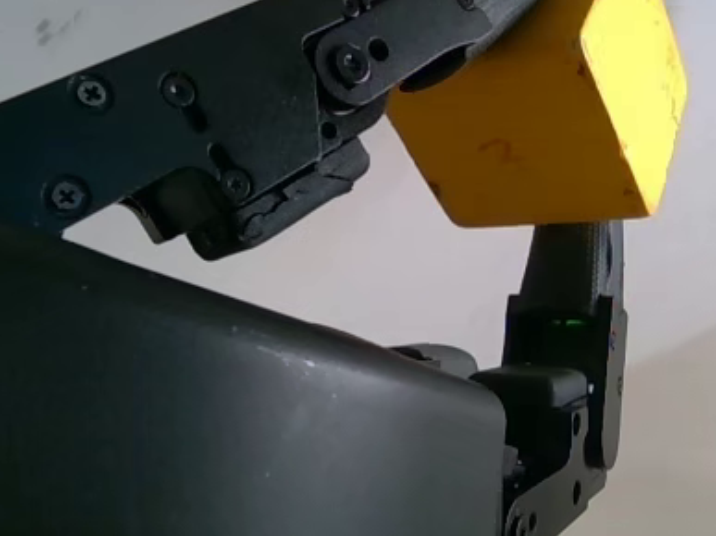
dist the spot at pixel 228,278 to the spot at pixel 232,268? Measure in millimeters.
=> 6mm
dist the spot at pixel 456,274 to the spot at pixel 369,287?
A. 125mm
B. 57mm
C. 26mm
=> B.
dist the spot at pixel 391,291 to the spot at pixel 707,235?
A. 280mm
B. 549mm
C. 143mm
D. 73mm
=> A.
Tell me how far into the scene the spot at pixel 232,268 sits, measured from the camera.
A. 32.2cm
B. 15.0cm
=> A.
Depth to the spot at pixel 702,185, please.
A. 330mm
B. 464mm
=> B.
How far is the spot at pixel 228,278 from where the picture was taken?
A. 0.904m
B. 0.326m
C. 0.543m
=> B.
